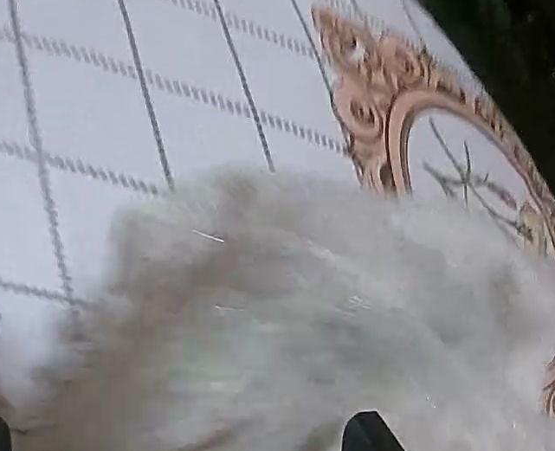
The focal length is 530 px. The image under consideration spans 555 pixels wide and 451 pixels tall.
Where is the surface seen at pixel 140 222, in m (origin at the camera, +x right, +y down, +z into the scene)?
(-0.060, -0.001, 0.230)

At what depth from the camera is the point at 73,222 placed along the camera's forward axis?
215mm

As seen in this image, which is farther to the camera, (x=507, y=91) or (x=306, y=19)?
(x=507, y=91)

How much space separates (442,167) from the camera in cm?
35.6

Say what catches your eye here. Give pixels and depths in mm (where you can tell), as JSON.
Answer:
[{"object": "patterned bed cover", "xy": [40, 33], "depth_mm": 227}, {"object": "white fluffy garment", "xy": [300, 312]}]

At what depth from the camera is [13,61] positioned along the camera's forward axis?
216 millimetres

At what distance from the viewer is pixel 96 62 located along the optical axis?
9.43 inches

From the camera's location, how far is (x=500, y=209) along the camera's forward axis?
384 millimetres

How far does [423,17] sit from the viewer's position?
0.40 m

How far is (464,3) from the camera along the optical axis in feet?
1.30

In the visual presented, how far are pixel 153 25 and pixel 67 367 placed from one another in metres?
0.18

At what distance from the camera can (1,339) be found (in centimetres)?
18.5

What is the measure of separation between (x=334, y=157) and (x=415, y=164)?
6.9 cm

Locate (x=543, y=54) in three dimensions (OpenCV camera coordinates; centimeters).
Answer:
(22.5, -14.2, 38.7)

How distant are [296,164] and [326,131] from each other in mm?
35

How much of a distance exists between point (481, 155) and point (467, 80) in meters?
0.07

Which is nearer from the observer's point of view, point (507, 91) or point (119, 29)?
point (119, 29)

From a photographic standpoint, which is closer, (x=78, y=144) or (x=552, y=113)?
(x=78, y=144)
